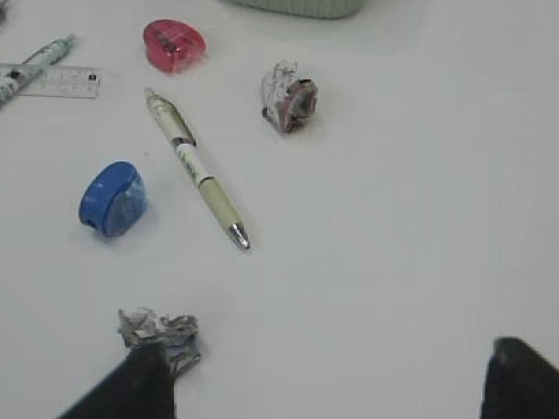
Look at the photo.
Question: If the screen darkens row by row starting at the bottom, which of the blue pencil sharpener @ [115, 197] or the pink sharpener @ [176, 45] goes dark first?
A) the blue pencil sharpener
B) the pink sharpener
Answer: A)

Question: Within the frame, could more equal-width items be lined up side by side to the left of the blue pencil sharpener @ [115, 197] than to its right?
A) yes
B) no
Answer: B)

